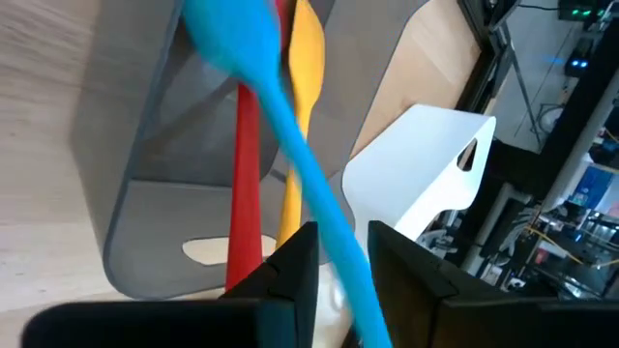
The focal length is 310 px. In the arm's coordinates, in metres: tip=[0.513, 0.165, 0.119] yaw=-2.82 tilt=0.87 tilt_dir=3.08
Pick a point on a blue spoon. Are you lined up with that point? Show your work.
Blue spoon: at (232, 39)
Where the gripper would land if lowered straight down: (260, 181)
Gap right in the image: about 0.015 m (as if seen from straight overhead; perspective puts the point's pixel left of the landing spot)
Gap up in the image: about 0.050 m
Image right, in the arm's axes = (cos(yaw), sin(yaw)) = (cos(-2.82), sin(-2.82)) = (-0.949, -0.316)
Image up, in the arm's axes = (-sin(yaw), cos(yaw)) = (0.316, -0.949)
Move = gap right * image right + gap up * image up = 0.015 * (-0.949, -0.316) + 0.050 * (0.316, -0.949) = (0.002, -0.052) m
Goal = tip + move = (0.513, 0.165) + (0.002, -0.052) = (0.515, 0.113) m
Length of the move = sqrt(0.002^2 + (-0.052)^2) = 0.052 m
Lined up (within 0.02 m)? 0.052 >= 0.02, so no
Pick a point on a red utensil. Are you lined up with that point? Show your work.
Red utensil: at (246, 193)
Where the gripper would land if lowered straight down: (260, 181)
Gap right in the image: about -0.009 m
Gap up in the image: about 0.000 m
Image right, in the arm's axes = (cos(yaw), sin(yaw)) = (cos(-2.82), sin(-2.82)) = (-0.949, -0.316)
Image up, in the arm's axes = (-sin(yaw), cos(yaw)) = (0.316, -0.949)
Move = gap right * image right + gap up * image up = -0.009 * (-0.949, -0.316) + 0.000 * (0.316, -0.949) = (0.009, 0.003) m
Goal = tip + move = (0.513, 0.165) + (0.009, 0.003) = (0.522, 0.168) m
Length of the move = sqrt(0.009^2 + 0.003^2) = 0.009 m
Lined up (within 0.02 m)? 0.009 < 0.02, so yes
